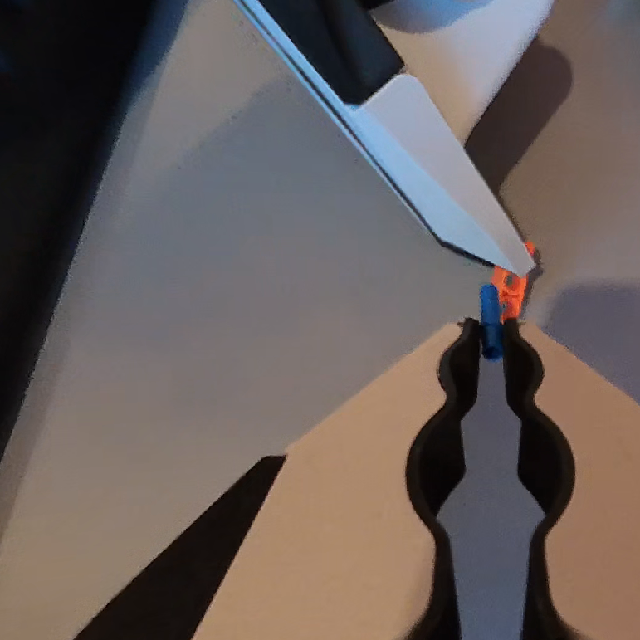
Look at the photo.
Find the distance between point 557,499 and point 347,216. Use mm.
Approximately 140 mm.
Using depth, how far is point 259,272 from point 309,348, in mm?
Straight line: 28 mm.
Is point 557,499 or is point 309,348 the farther one from the camera?
I think point 309,348.
Estimate the distance between the camera and point 347,216. Use mm.
Roughly 214 mm.
Taking depth into account, what's the distance between point 37,568 and point 185,348, in mm?
approx 73 mm
Point 37,568 is how far from the camera, in mm?
Looks like 209 mm.
